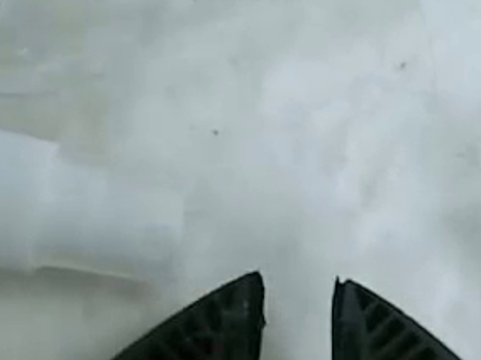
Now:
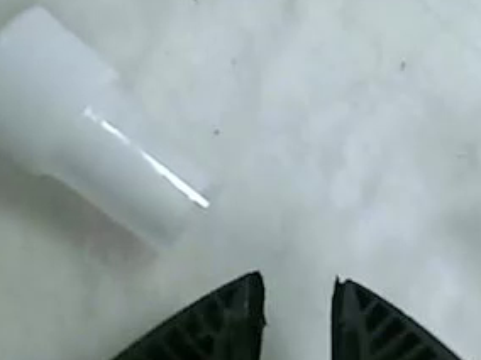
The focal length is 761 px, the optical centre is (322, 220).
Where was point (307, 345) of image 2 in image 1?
[308, 344]
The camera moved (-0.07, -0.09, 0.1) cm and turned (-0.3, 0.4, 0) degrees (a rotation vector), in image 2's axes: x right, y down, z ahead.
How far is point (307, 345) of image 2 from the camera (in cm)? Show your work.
Same point in image 1: (308, 344)
Lens distortion: small
Corrected for the turn = (308, 344) rotated by (0.3, -0.4, 0) degrees = (303, 340)
Parallax in y = 340 - 345 = -5 px, too small to triangulate
Depth by eye ~ 15.5 cm
